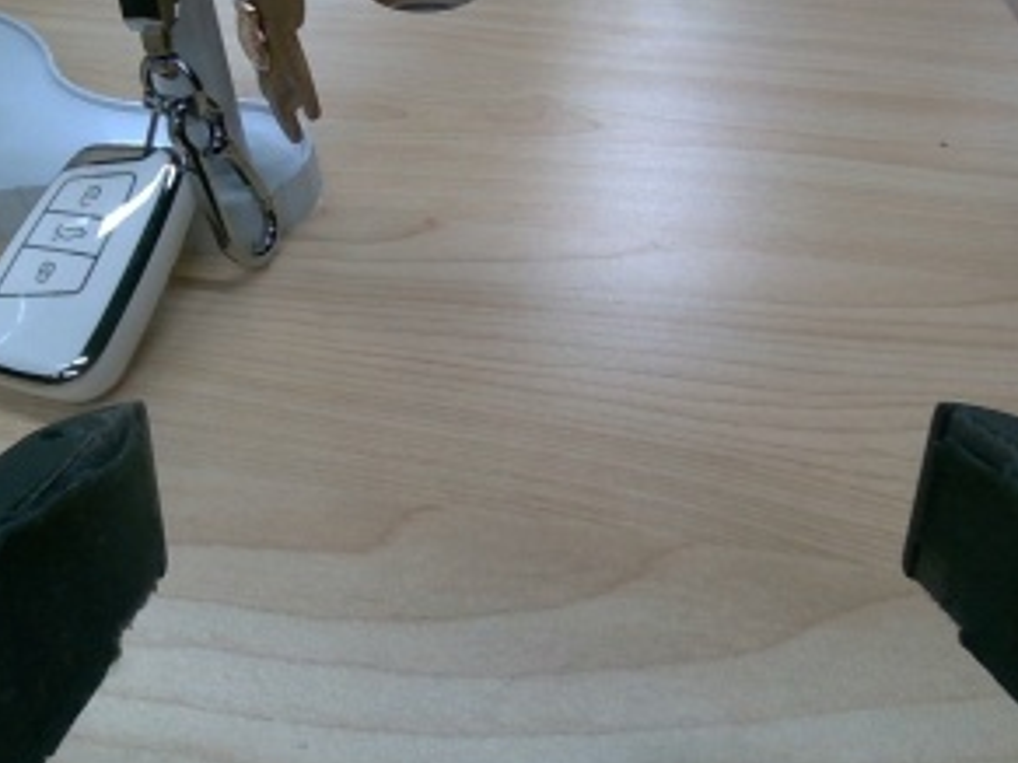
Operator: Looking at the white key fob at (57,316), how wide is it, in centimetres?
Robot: 3.8 centimetres
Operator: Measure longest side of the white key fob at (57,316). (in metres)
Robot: My estimate is 0.064 metres.
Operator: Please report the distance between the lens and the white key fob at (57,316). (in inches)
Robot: 6.8 inches from the camera.
